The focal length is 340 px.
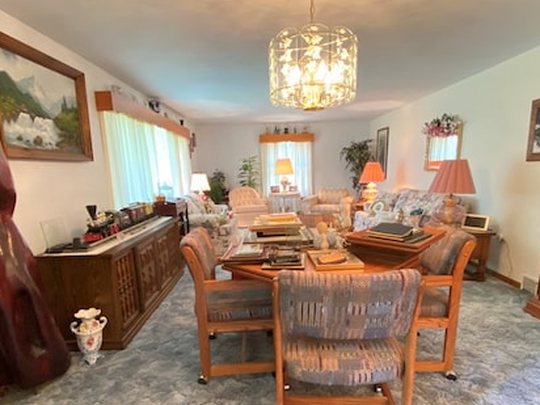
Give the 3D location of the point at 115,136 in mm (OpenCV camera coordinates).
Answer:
(-1694, -678, 3869)

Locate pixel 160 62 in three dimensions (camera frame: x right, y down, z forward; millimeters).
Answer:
(-1043, -1295, 3444)

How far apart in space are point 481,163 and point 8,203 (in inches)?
180

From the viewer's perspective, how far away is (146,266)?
115 inches

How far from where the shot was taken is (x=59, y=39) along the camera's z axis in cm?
287

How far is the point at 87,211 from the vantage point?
3030 mm

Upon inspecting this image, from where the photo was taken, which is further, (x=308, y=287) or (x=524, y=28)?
(x=524, y=28)

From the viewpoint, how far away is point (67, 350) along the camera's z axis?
206cm

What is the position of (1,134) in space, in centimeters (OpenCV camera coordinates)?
(-169, -40, 223)

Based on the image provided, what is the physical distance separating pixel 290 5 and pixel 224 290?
72.2 inches

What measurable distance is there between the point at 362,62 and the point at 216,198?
16.8ft

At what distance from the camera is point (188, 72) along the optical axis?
3819 millimetres

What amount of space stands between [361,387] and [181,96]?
4421 millimetres

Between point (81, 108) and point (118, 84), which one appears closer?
point (81, 108)

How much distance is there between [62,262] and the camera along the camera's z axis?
90.4 inches

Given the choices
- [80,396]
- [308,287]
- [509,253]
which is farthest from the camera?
[509,253]

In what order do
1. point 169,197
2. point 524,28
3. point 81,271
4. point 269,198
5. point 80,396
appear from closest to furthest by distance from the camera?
point 80,396
point 81,271
point 524,28
point 169,197
point 269,198

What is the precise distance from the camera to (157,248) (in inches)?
129

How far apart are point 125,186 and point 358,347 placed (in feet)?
11.2

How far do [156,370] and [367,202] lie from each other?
5.00 metres

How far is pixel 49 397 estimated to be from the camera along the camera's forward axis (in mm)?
1809

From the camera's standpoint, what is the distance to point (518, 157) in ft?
11.5

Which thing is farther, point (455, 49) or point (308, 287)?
point (455, 49)
